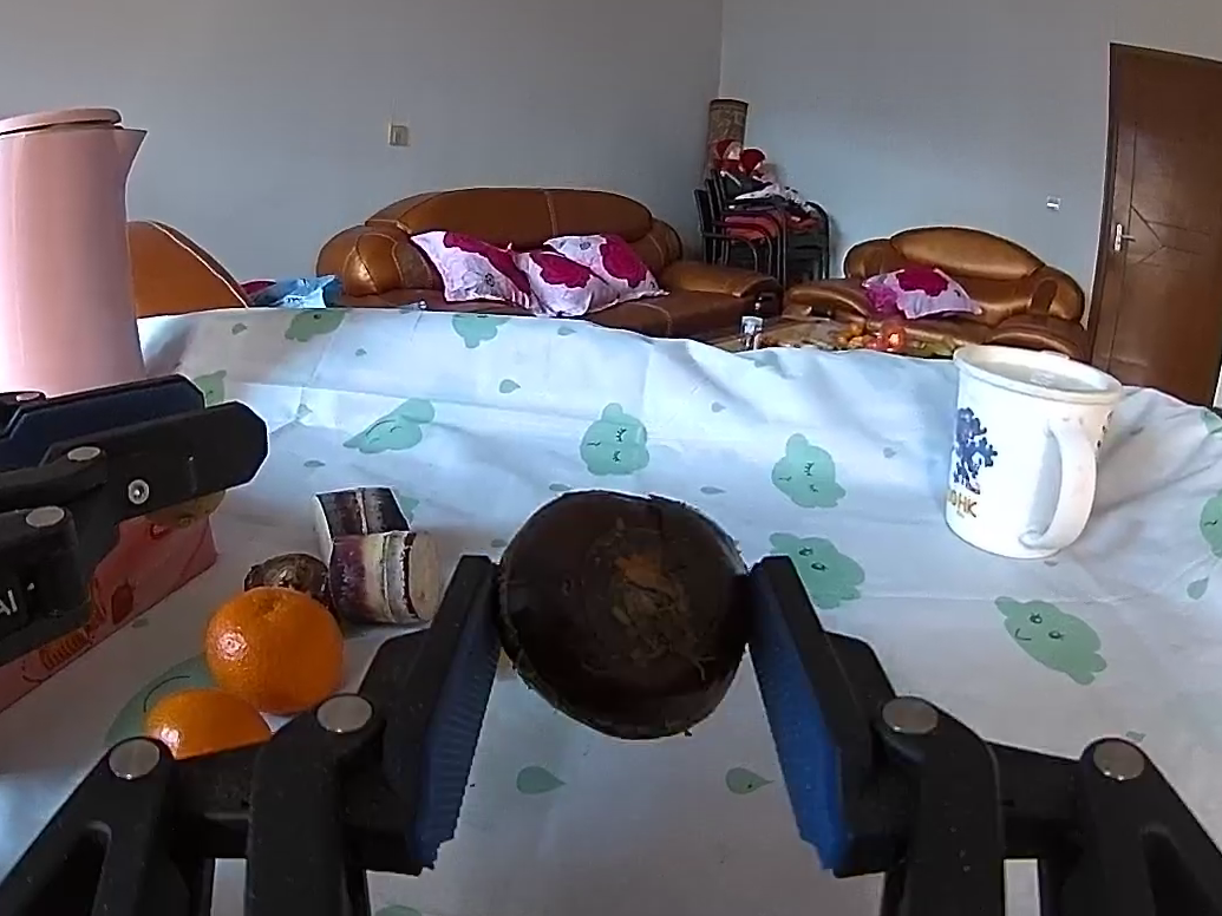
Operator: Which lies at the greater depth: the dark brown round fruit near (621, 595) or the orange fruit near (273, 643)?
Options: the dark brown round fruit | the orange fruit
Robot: the orange fruit
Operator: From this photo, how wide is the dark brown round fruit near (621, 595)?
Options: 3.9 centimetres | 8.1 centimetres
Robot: 3.9 centimetres
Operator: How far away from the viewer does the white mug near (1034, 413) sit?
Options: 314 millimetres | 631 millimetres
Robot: 314 millimetres
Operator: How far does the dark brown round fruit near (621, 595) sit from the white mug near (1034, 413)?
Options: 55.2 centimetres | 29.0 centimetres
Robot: 29.0 centimetres
